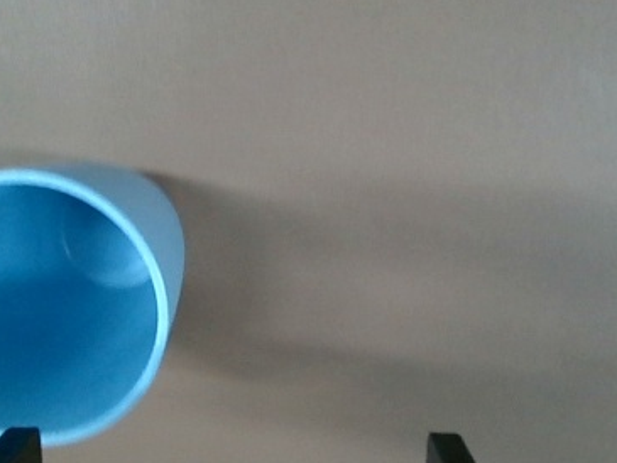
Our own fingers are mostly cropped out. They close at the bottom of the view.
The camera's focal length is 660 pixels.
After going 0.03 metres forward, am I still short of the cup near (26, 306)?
Yep

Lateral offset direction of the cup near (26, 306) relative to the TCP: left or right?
Left

